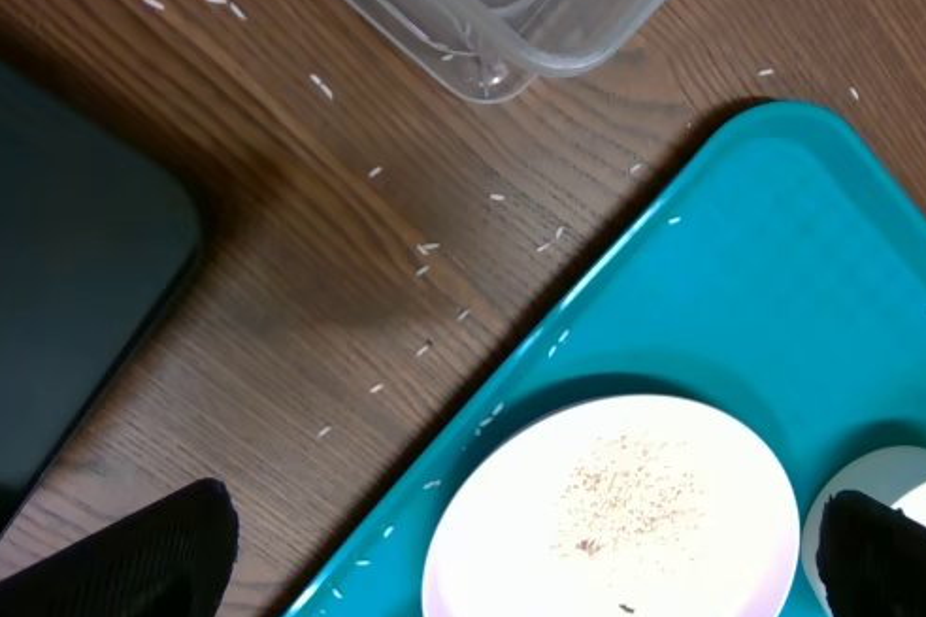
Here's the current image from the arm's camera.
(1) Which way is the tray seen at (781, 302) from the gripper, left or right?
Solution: right
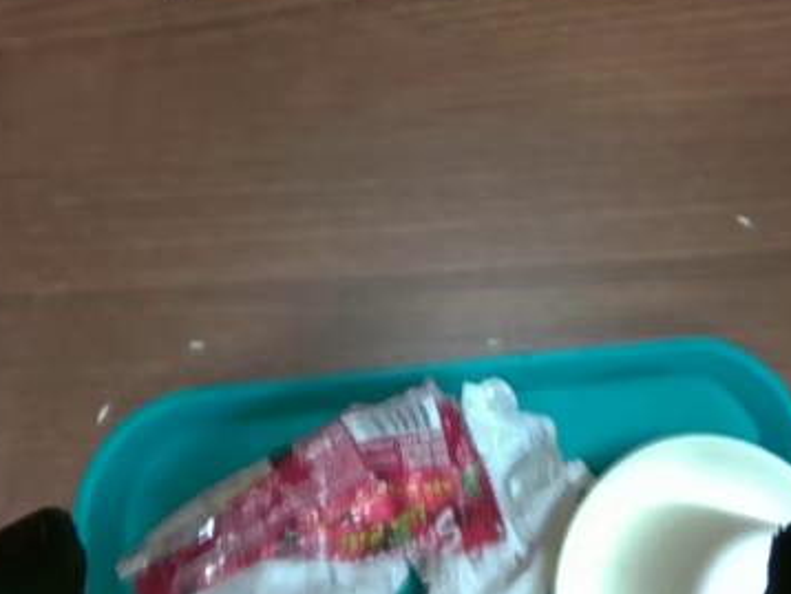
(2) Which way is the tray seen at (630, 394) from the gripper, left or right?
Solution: right
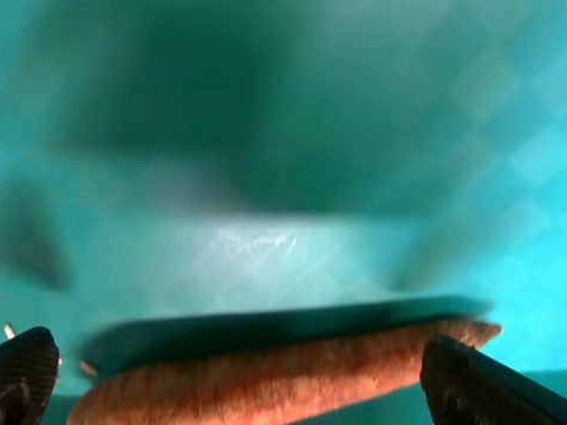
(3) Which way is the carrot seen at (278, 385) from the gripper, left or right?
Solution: right
